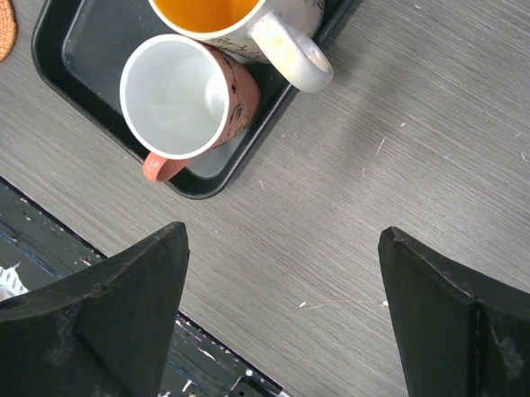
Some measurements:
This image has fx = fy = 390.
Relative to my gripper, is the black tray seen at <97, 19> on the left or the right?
left

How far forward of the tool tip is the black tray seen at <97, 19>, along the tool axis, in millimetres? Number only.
284

